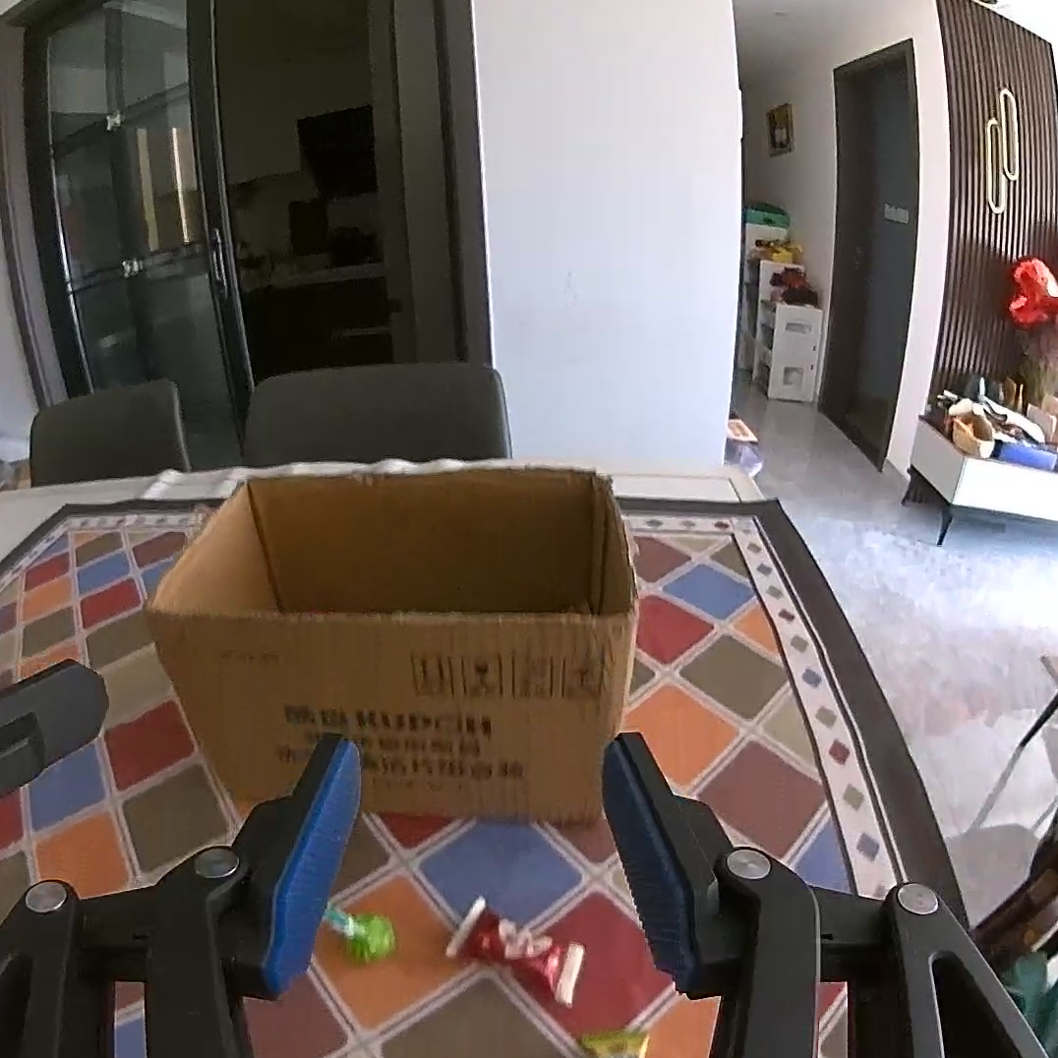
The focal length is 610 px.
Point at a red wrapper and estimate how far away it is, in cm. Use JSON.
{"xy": [523, 956], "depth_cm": 24.1}
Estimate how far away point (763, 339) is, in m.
3.167
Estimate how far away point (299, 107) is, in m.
2.637
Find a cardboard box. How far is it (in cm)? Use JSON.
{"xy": [394, 643], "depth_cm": 24.9}
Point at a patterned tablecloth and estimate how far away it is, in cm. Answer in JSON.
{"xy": [707, 685], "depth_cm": 40.3}
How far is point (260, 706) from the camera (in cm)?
28.2
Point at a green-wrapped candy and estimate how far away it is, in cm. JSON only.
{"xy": [365, 938], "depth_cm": 24.8}
